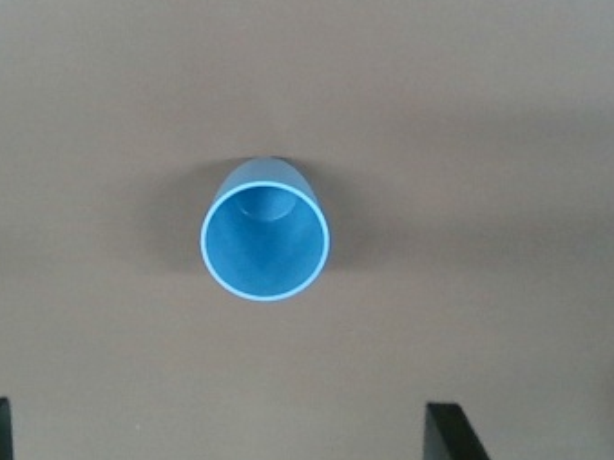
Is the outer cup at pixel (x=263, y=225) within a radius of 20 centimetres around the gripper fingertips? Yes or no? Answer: No
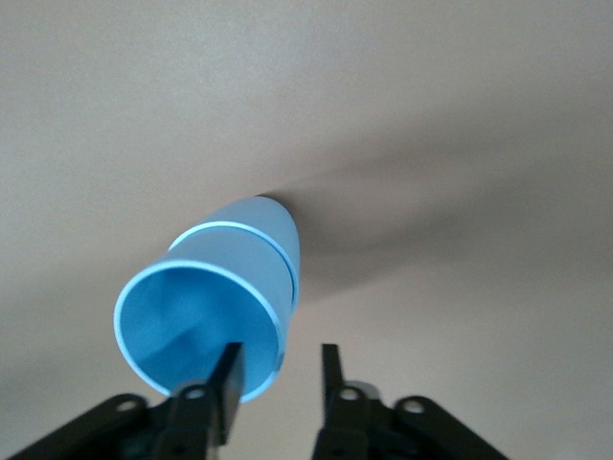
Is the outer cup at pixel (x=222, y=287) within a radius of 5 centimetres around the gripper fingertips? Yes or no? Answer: No
